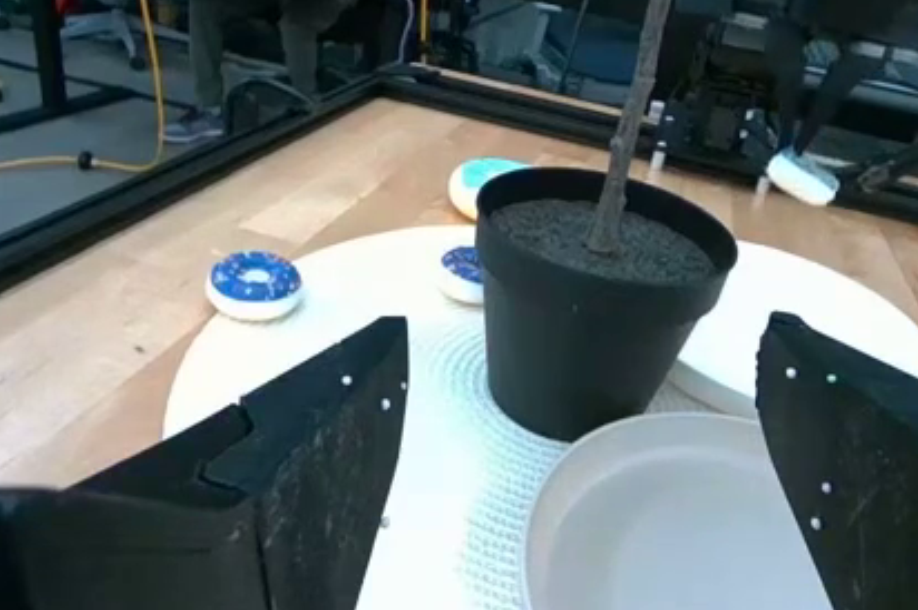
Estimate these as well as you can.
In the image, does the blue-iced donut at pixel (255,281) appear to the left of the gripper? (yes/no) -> yes
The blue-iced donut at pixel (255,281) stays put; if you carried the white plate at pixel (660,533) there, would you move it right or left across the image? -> left
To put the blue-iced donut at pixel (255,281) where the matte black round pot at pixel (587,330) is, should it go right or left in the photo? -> right
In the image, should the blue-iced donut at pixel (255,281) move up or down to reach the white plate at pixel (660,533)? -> down
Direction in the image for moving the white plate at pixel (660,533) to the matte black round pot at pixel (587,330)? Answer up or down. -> up
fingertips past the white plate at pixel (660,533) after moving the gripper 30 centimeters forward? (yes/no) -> yes
